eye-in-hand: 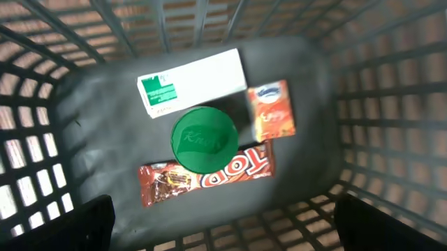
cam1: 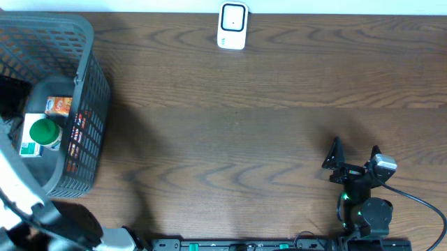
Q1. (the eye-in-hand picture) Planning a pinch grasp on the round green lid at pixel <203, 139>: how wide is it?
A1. around 63 mm

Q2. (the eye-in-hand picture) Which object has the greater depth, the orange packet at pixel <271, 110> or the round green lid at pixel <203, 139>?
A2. the orange packet

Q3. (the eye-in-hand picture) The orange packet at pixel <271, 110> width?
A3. around 52 mm

